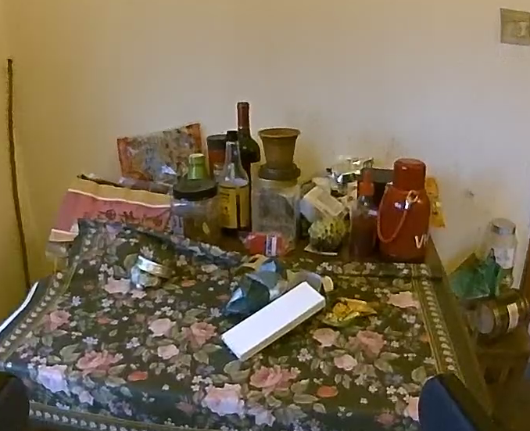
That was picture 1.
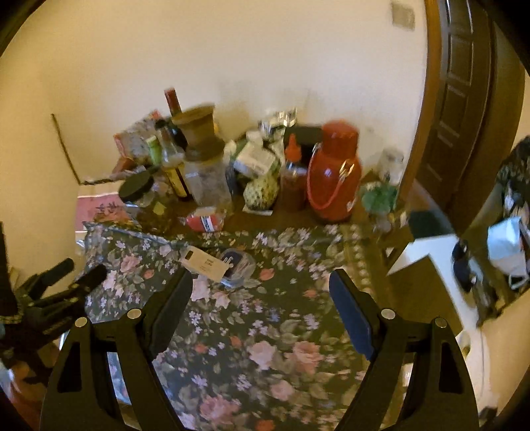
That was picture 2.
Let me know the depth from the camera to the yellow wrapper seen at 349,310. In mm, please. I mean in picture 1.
754 mm
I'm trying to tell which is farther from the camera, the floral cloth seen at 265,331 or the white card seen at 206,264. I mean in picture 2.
the white card
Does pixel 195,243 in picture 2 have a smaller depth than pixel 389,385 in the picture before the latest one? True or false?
true
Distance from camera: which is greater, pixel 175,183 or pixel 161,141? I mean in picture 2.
pixel 175,183
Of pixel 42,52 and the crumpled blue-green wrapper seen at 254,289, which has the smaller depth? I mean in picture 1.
the crumpled blue-green wrapper seen at 254,289
